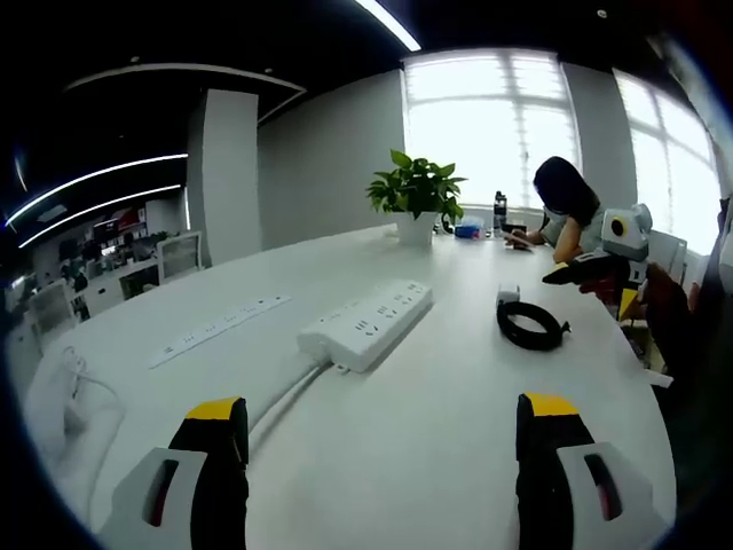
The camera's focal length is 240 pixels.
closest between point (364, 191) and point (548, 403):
Point (548, 403)
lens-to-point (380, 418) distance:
179mm
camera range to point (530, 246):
814mm
